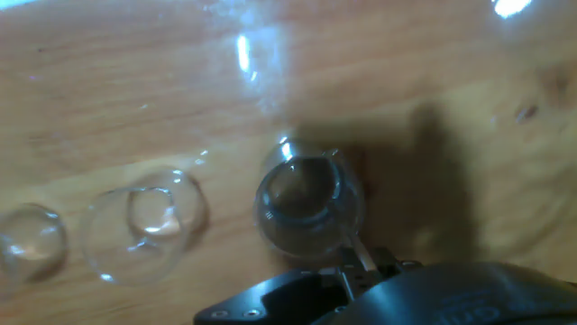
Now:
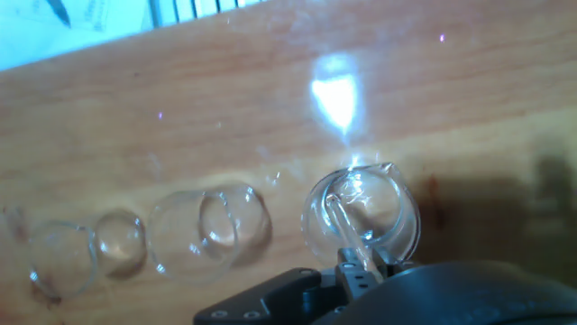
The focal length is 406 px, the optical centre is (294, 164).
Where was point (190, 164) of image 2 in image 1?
[113, 151]
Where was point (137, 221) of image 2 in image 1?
[53, 216]
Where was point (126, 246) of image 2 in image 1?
[43, 246]
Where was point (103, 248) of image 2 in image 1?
[17, 252]
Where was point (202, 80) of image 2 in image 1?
[120, 58]
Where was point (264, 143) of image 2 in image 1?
[196, 126]
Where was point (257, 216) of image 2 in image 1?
[193, 201]
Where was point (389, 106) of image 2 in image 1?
[323, 84]
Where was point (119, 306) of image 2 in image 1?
[42, 309]
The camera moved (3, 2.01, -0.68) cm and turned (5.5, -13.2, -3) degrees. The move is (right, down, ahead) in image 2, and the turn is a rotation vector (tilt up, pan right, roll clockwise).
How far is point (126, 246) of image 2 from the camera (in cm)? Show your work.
Same point in image 1: (43, 246)
Lens distortion: small
With the camera's turn undone = (43, 246) rotated by (-5.5, 13.2, 3) degrees = (150, 267)
Shift in x = 150 - 126 = 24 px
Pixels from centre = 150 - 294 = -144 px
Depth = (focal length * move right - pixels from centre * move ahead) / shift = (406 * 3 - (-144) * (-0.68)) / 24 = (1218 - 97.92) / 24 = 1120.08 / 24 = 46.7 cm
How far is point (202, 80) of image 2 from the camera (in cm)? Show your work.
Same point in image 1: (120, 58)
Lens distortion: small
With the camera's turn undone = (120, 58) rotated by (-5.5, 13.2, 3) degrees = (229, 98)
Shift in x = 229 - 202 = 27 px
Pixels from centre = 229 - 294 = -65 px
Depth = (focal length * move right - pixels from centre * move ahead) / shift = (406 * 3 - (-65) * (-0.68)) / 27 = (1218 - 44.2) / 27 = 1173.8 / 27 = 43.5 cm
